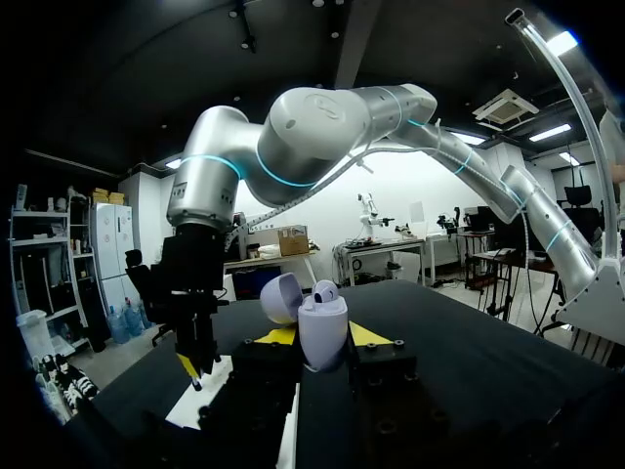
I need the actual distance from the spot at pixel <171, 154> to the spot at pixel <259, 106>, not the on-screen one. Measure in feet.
Roughly 5.5 feet
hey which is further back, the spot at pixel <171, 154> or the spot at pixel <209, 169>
The spot at pixel <171, 154>
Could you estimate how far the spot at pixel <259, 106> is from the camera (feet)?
Roughly 8.4 feet
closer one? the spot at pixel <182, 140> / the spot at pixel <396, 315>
The spot at pixel <396, 315>
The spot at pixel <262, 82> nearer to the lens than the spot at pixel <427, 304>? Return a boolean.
False
